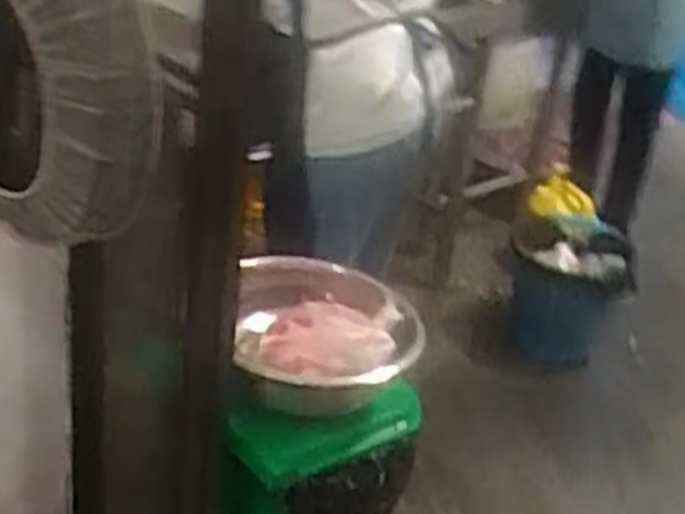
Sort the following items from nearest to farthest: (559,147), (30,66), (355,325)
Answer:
(30,66), (355,325), (559,147)

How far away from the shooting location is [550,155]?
252.2 centimetres

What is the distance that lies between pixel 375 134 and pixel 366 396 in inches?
17.38

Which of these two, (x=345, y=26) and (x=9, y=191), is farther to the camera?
(x=345, y=26)

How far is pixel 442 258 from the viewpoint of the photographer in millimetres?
2689

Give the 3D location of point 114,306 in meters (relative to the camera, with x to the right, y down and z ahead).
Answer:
(-0.366, 0.080, 1.663)

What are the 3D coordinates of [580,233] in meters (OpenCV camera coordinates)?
(0.526, -0.052, 2.314)

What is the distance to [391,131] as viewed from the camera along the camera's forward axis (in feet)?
5.34

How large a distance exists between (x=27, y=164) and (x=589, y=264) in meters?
1.59

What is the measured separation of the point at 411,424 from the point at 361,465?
9.6 cm

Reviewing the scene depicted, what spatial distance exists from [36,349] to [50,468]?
0.19 m

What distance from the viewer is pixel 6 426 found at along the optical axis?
1515 millimetres

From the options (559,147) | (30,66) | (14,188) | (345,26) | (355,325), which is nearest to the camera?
(30,66)

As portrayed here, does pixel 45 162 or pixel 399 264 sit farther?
pixel 399 264

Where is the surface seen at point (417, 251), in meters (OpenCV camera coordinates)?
(0.192, -0.014, 2.672)

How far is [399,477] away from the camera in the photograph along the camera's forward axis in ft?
4.99

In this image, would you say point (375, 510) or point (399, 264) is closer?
point (375, 510)

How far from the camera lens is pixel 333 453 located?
1.46 metres

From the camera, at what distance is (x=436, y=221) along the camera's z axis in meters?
2.65

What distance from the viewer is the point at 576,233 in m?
2.31

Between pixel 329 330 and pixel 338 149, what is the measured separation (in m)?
0.35

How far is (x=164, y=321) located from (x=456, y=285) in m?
1.19

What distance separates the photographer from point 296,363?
145.8 centimetres
